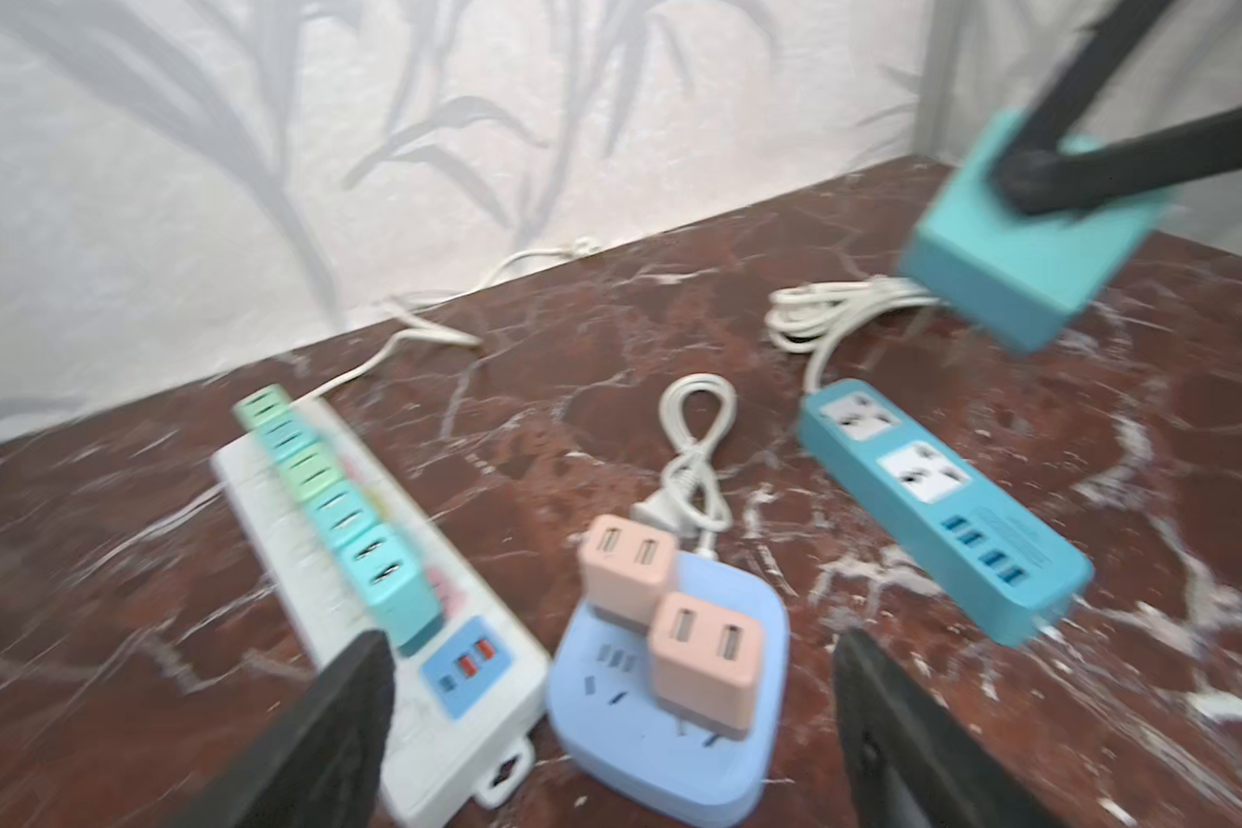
If the plug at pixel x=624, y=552 is to end up where the teal power strip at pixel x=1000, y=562 is now, must it go left or right in the camera view?
Right

If the camera's view of one object were obstructed by the other after lining them up, which would be doing the obstructing, the teal cube adapter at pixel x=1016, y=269 or the plug?
The teal cube adapter

If the photo were rotated 360 degrees, which side would the teal power strip end up on, right or left?
Right

Sweeping your gaze from the left side of the picture, which of the teal cube adapter or the plug would you notice earlier?
The plug

If a radar at the camera scanned the scene, which of the teal cube adapter or the teal power strip would give the shorter echo delay?
The teal cube adapter

